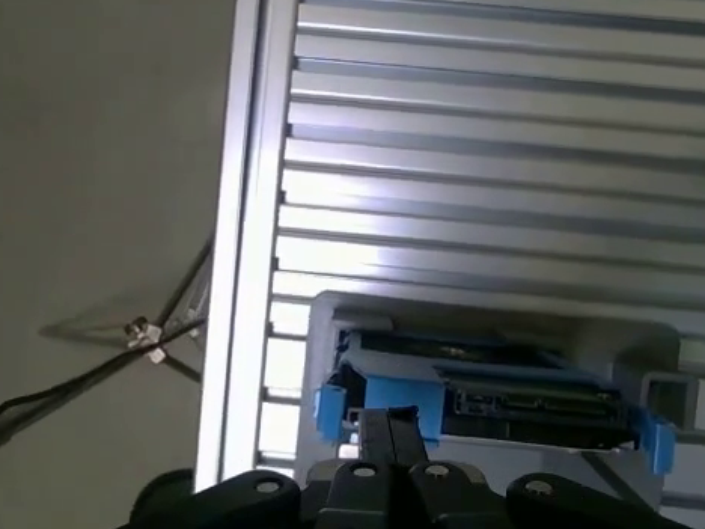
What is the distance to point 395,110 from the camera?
362 millimetres

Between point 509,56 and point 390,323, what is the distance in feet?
0.57

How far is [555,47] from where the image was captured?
0.35 meters

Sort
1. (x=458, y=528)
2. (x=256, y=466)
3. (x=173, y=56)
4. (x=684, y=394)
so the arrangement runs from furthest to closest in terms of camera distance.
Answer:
1. (x=173, y=56)
2. (x=256, y=466)
3. (x=684, y=394)
4. (x=458, y=528)

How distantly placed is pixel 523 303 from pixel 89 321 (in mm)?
1074

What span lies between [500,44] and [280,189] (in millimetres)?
159

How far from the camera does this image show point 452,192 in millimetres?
360

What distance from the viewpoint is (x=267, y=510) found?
0.10m

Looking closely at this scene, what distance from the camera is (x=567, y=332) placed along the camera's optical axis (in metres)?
0.37

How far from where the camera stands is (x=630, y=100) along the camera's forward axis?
35.8cm

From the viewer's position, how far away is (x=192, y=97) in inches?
46.97

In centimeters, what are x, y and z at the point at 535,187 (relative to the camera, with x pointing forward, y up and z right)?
(36.1, 4.6, 11.0)

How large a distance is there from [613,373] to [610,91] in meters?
0.17

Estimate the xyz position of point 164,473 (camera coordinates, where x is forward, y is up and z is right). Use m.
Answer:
(1.206, -0.425, -0.381)

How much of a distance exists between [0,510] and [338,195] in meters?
1.25

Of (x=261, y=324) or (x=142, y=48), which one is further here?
(x=142, y=48)

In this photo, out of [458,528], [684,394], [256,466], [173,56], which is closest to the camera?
[458,528]

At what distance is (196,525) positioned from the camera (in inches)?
3.73

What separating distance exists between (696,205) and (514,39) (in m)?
0.15

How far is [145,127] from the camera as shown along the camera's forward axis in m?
1.20

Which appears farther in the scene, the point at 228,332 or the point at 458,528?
the point at 228,332

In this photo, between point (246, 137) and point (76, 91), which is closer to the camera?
point (246, 137)

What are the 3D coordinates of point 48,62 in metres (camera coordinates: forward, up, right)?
(1.217, 0.422, -0.635)
